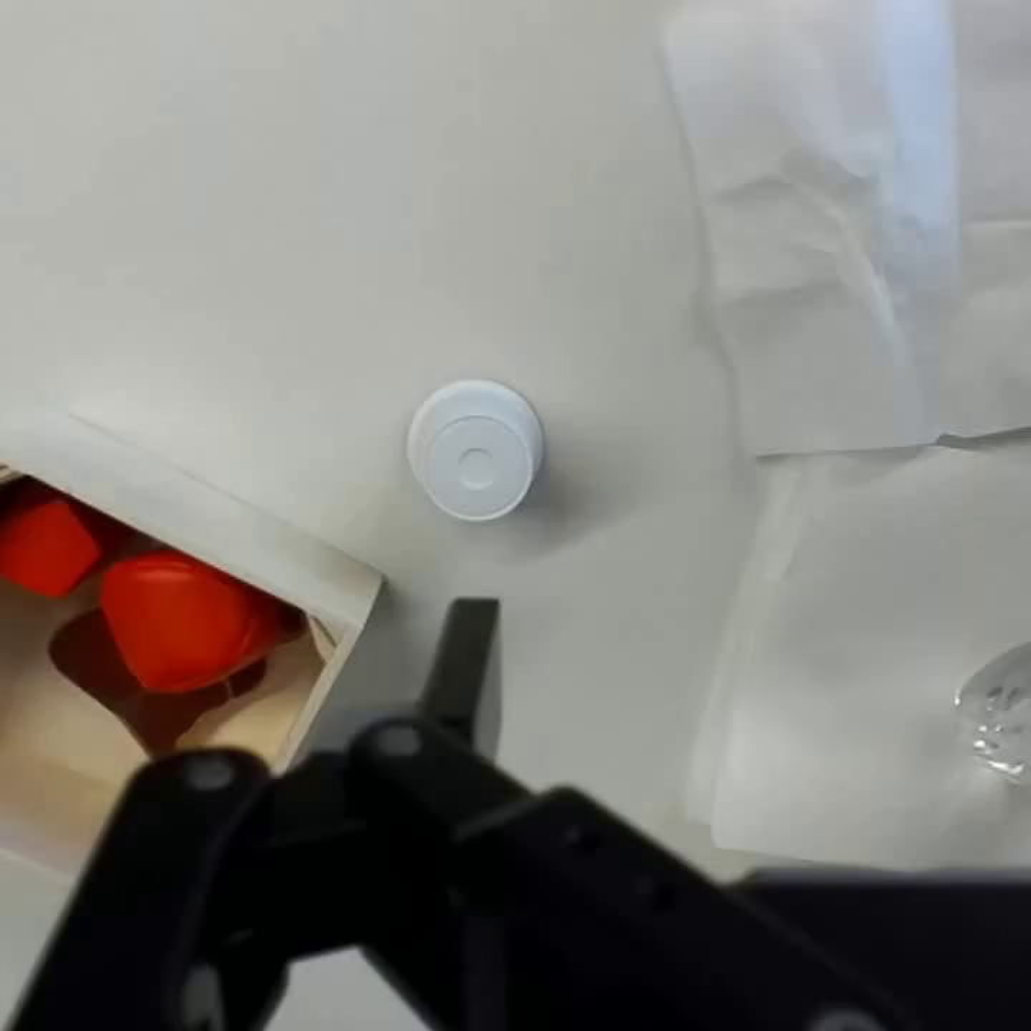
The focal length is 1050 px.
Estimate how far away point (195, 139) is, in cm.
36.4
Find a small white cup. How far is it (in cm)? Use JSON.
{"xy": [476, 466], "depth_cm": 35.0}
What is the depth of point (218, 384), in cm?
38.3
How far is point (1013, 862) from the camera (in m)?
0.448
